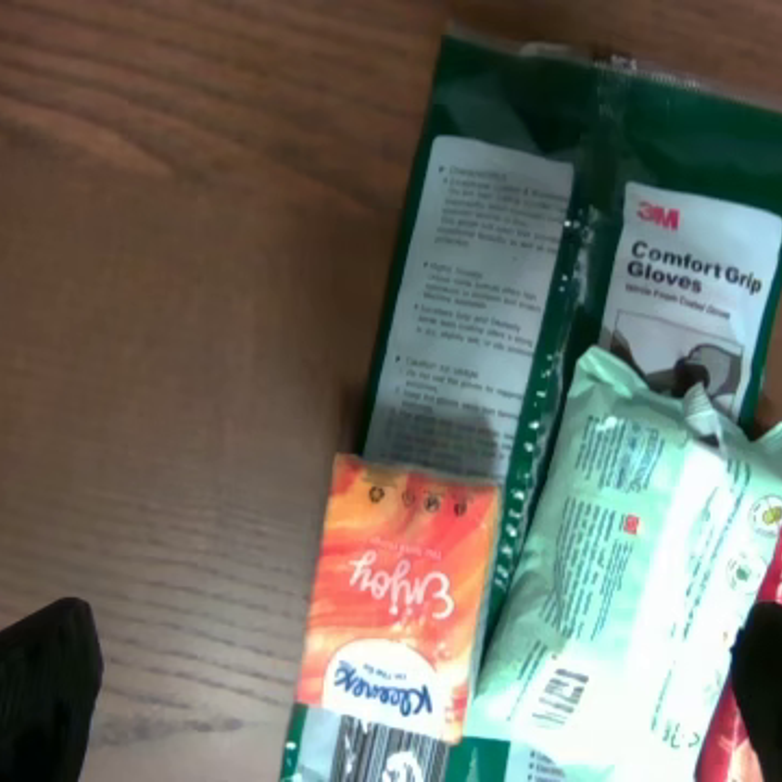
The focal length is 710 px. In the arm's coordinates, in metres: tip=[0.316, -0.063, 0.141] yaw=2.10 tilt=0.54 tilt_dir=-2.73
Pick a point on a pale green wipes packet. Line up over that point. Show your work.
Pale green wipes packet: pixel (663, 498)
Going straight down, the gripper lands at: (381, 538)
Gap right in the picture ~ 0.085 m
Gap up in the picture ~ 0.011 m
Picture right, in the arm's axes = (cos(yaw), sin(yaw)) = (cos(2.10), sin(2.10)) = (-0.505, 0.863)
Picture up, in the arm's axes = (-sin(yaw), cos(yaw)) = (-0.863, -0.505)
Move = gap right * picture right + gap up * picture up = 0.085 * (-0.505, 0.863) + 0.011 * (-0.863, -0.505) = (-0.052, 0.068) m
Target = tip + move = (0.316, -0.063) + (-0.052, 0.068) = (0.264, 0.005) m
Distance to move = sqrt((-0.052)**2 + 0.068**2) = 0.086 m
Lined up before the move (within 0.02 m)? 0.086 >= 0.02, so no
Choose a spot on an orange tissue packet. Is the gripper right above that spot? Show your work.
Orange tissue packet: pixel (394, 633)
Going straight down, the gripper lands at: (381, 538)
Gap right in the picture ~ 0.004 m
Gap up in the picture ~ -0.027 m
Picture right, in the arm's axes = (cos(yaw), sin(yaw)) = (cos(2.10), sin(2.10)) = (-0.505, 0.863)
Picture up, in the arm's axes = (-sin(yaw), cos(yaw)) = (-0.863, -0.505)
Move = gap right * picture right + gap up * picture up = 0.004 * (-0.505, 0.863) + (-0.027) * (-0.863, -0.505) = (0.021, 0.017) m
Target = tip + move = (0.316, -0.063) + (0.021, 0.017) = (0.337, -0.046) m
Distance to move = sqrt(0.021**2 + 0.017**2) = 0.027 m
Lined up (within 0.02 m)? 0.027 >= 0.02, so no
